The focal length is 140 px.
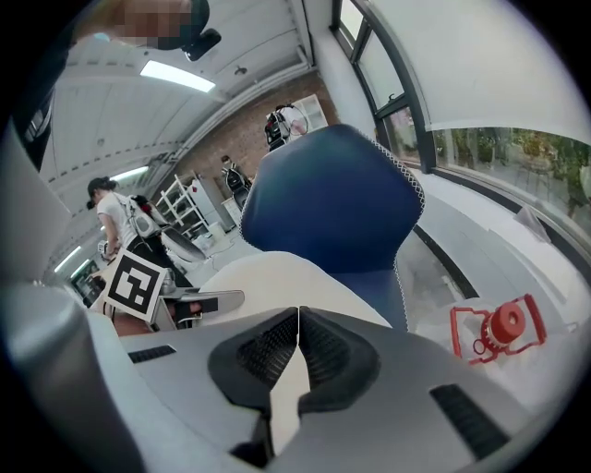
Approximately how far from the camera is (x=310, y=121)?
2345 millimetres

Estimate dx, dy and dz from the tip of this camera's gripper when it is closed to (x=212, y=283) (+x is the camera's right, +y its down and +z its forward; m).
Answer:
(-0.135, 0.021, 0.097)

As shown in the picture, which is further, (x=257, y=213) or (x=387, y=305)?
(x=257, y=213)

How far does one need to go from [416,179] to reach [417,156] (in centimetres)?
168.0

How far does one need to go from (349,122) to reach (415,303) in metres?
2.60

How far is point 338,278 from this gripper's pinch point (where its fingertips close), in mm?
338

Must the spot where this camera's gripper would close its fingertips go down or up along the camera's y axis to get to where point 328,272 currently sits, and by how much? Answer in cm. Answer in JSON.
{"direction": "down", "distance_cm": 5.9}

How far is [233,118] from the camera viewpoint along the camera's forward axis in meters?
2.57

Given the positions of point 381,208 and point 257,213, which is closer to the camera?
point 381,208

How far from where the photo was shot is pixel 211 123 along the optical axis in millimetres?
2386

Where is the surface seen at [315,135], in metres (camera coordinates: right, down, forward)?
(0.039, -0.249, 0.295)

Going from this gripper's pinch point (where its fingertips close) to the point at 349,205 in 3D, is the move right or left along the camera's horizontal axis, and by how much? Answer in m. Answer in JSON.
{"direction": "right", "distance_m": 0.116}

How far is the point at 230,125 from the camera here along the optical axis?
8.710ft

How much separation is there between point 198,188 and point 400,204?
4.08m

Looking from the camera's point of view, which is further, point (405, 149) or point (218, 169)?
point (218, 169)

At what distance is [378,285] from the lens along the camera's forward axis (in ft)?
1.11

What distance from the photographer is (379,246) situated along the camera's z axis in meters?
0.31

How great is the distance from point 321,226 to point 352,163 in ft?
0.52

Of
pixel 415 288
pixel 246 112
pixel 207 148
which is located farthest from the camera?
pixel 207 148

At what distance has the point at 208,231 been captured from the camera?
3.43 metres

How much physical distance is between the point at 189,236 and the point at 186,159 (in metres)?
2.29

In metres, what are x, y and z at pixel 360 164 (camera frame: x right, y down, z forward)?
(0.125, -0.149, 0.254)

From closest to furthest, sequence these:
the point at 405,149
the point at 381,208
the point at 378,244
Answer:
the point at 381,208 < the point at 378,244 < the point at 405,149

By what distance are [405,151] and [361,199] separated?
1.95 meters

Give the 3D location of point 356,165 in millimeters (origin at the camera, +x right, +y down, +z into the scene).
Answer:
(119, -148, 258)

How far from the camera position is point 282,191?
1.151 ft

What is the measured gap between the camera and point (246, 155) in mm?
3063
